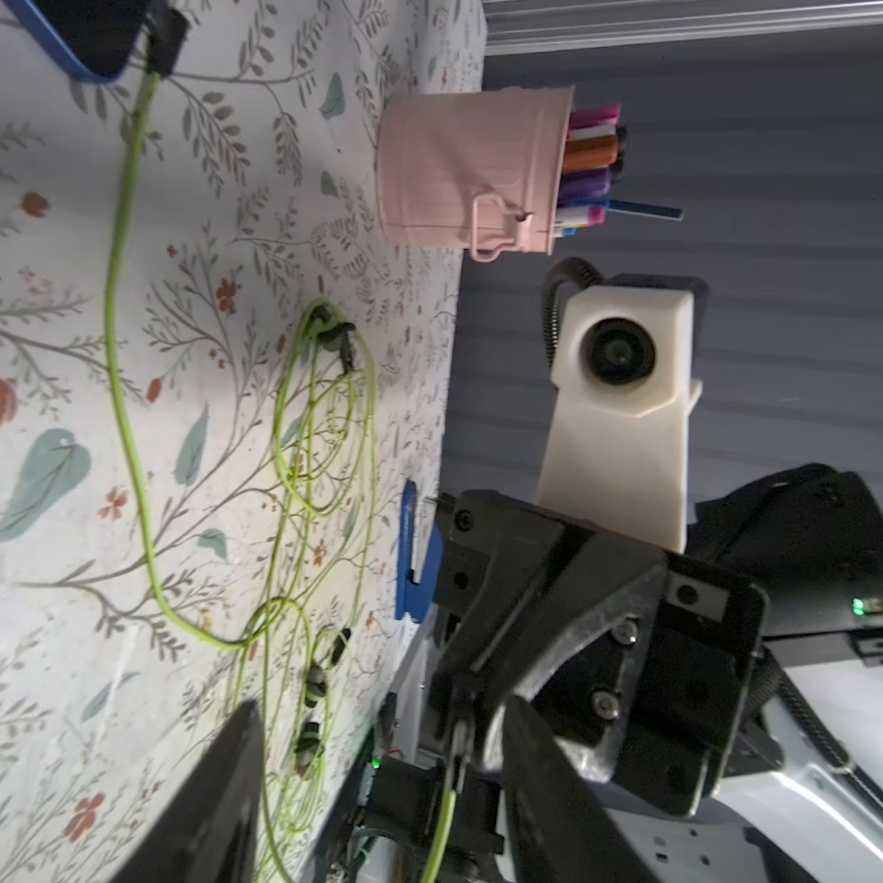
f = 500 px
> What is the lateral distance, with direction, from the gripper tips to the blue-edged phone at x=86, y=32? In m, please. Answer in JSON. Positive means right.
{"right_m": -0.072}
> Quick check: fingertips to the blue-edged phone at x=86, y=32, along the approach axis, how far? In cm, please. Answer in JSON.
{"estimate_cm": 9.1}
